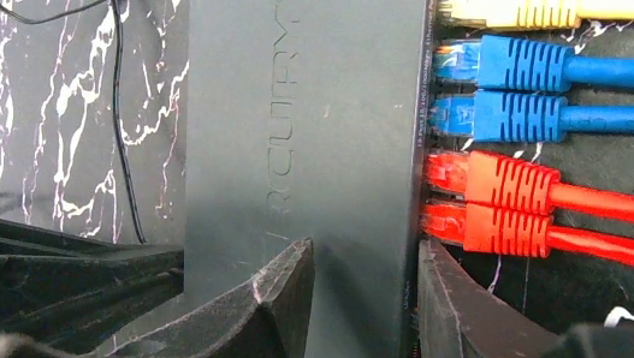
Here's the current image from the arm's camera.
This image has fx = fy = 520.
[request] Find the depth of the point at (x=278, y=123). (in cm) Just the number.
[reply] 16.8
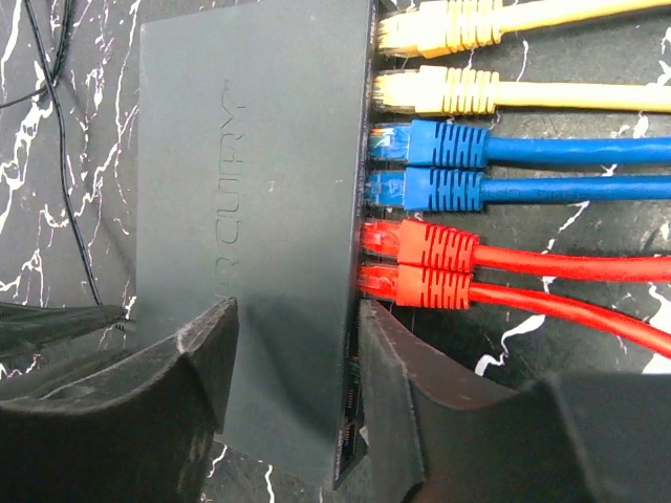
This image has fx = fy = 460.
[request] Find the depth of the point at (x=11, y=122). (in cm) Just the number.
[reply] 27.2
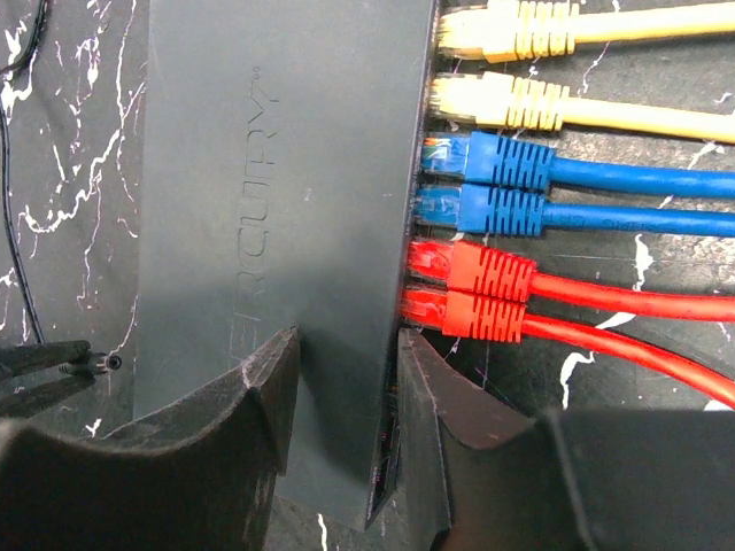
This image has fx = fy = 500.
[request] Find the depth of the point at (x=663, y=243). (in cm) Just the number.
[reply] 13.0
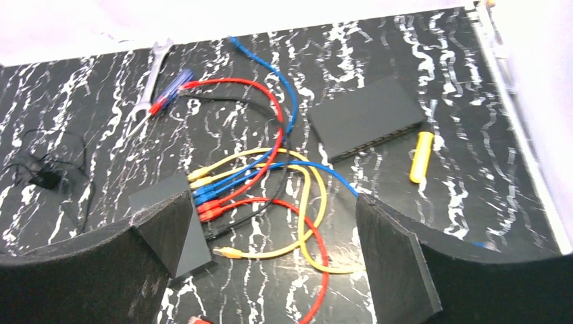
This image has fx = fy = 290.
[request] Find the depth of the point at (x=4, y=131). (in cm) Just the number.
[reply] 62.4
